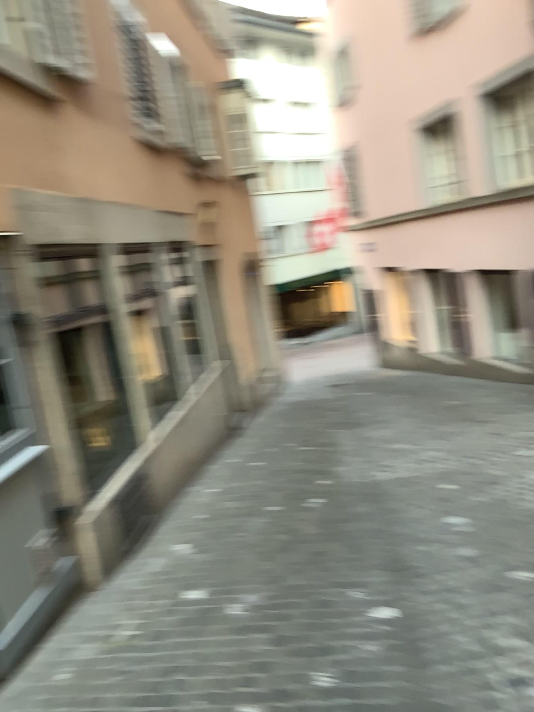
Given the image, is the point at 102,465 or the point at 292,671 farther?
the point at 102,465

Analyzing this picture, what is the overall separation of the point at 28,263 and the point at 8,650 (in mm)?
1980

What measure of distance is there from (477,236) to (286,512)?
8.14ft

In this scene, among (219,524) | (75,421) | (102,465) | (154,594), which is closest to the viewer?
(154,594)

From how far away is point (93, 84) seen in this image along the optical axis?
16.0 ft

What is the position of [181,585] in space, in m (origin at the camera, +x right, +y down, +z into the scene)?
(-0.50, 1.35, 3.69)

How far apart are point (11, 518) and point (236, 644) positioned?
4.09 ft

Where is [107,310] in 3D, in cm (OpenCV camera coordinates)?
(-122, -35, 482)

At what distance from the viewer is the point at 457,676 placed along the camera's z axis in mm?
2494

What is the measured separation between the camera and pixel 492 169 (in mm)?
3565

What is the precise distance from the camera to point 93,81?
487 centimetres

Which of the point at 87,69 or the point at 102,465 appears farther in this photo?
the point at 87,69

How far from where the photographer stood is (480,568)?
11.1ft

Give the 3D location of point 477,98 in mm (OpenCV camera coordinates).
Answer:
(1193, -1456, 3537)

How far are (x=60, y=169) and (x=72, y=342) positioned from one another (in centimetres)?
116

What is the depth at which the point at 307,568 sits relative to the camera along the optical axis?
370 centimetres

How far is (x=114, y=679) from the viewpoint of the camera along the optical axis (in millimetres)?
2774

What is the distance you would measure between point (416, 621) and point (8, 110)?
11.4 feet

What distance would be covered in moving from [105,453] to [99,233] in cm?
165

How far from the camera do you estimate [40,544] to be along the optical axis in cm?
329

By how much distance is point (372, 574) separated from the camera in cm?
352

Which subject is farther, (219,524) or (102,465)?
(219,524)

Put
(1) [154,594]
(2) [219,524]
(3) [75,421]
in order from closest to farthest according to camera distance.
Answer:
1. (1) [154,594]
2. (3) [75,421]
3. (2) [219,524]
